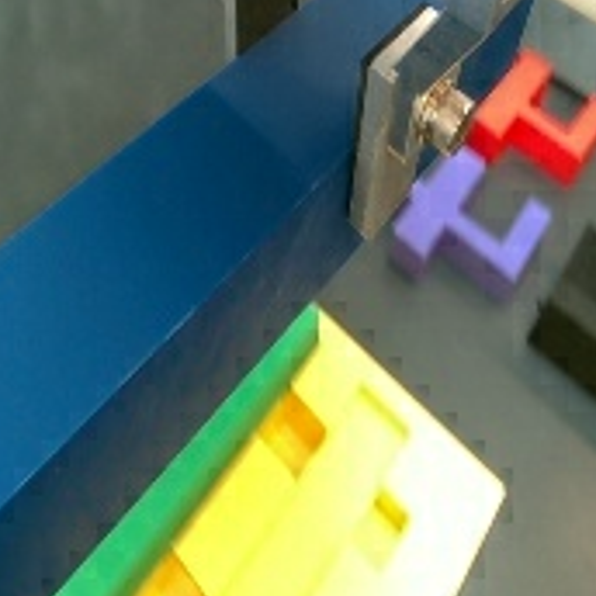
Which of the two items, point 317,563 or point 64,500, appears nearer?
point 64,500

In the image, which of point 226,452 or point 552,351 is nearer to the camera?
point 226,452

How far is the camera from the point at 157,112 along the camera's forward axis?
1.506 feet

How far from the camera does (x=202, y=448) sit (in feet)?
1.024

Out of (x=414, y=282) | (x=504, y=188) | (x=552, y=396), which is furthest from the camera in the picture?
(x=504, y=188)

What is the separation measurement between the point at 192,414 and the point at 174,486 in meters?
0.193

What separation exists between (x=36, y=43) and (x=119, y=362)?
14.92 inches

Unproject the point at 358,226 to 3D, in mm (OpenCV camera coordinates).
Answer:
(14, -13, 130)

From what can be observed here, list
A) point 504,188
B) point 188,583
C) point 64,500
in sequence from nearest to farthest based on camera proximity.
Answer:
point 64,500 → point 188,583 → point 504,188

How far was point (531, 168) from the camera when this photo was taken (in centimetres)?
51.7

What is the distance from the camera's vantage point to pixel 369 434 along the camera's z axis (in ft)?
1.163

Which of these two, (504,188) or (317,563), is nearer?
(317,563)

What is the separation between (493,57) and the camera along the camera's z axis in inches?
6.38

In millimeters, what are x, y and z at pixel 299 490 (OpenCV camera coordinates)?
(1, 88, 338)

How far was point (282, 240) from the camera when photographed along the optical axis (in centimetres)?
11.7

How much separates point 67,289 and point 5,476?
2.8cm

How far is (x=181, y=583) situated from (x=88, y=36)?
31.6 centimetres

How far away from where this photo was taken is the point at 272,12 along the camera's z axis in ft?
0.453

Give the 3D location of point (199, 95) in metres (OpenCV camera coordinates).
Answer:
(-0.024, -0.037, 0.128)

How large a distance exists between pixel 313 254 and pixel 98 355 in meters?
0.056

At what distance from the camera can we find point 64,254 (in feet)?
0.349

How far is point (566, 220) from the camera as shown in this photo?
0.491 m

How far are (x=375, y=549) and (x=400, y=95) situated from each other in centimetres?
27.2
